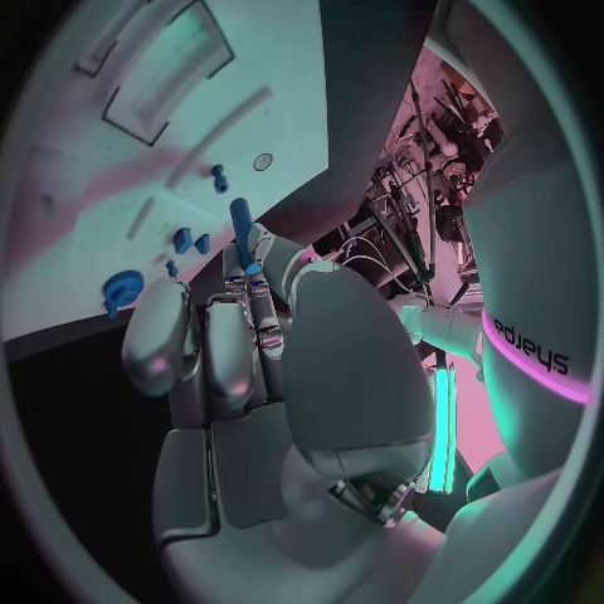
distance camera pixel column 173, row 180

114 millimetres

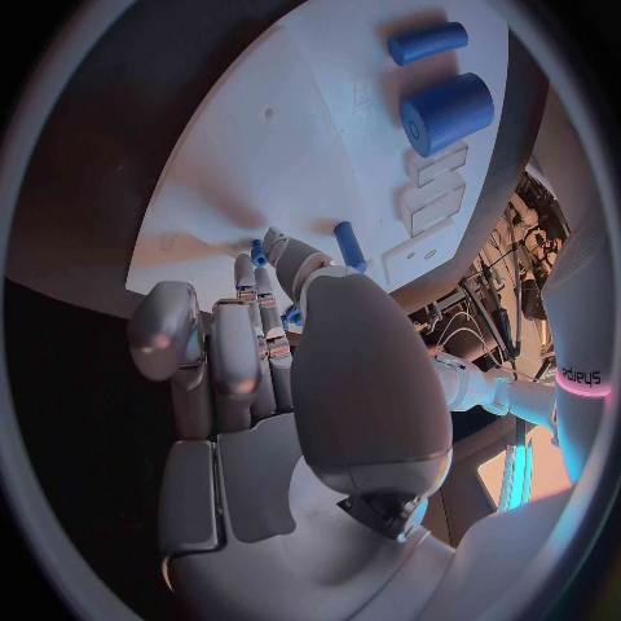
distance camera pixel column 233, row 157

84 millimetres

